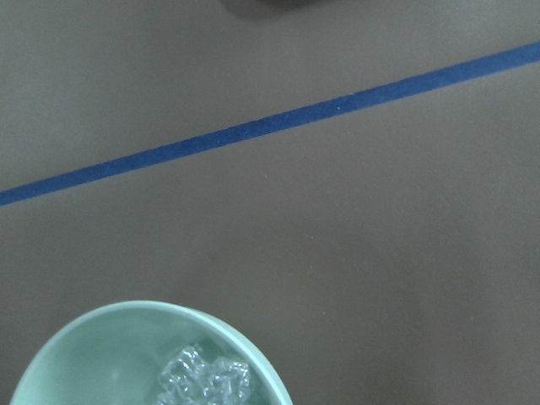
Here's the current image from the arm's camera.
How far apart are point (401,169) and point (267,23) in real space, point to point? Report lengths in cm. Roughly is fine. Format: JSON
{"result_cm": 12}
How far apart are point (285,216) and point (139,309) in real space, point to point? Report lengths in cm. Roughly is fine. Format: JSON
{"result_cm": 9}
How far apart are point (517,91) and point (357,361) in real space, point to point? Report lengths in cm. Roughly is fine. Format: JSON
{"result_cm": 16}
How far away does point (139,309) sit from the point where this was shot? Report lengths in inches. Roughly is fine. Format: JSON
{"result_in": 7}
